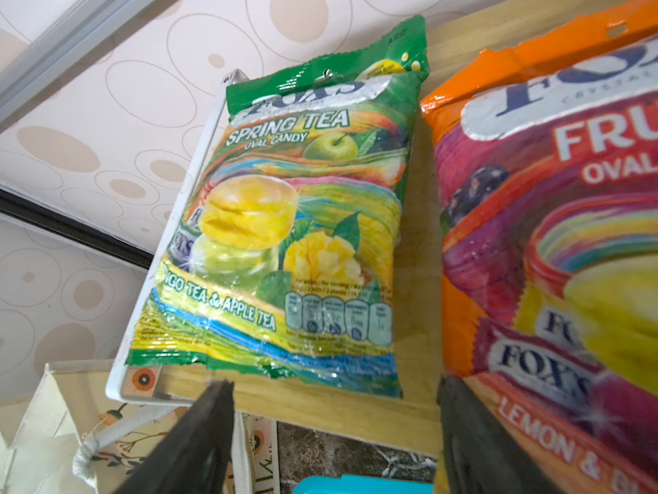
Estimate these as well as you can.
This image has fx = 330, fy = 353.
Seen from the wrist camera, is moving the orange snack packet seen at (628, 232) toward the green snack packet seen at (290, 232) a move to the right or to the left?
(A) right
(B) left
B

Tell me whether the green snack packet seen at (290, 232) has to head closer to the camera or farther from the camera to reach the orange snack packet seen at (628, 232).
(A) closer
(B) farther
A

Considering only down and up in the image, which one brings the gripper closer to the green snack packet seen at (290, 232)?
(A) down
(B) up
B

